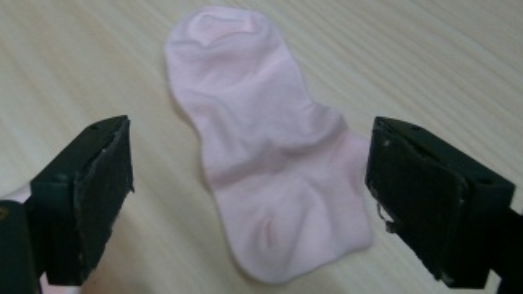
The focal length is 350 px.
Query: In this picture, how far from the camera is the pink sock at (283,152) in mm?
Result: Close to 193 mm.
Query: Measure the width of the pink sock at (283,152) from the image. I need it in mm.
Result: Maybe 77 mm.
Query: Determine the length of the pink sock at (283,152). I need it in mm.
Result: Probably 161 mm.
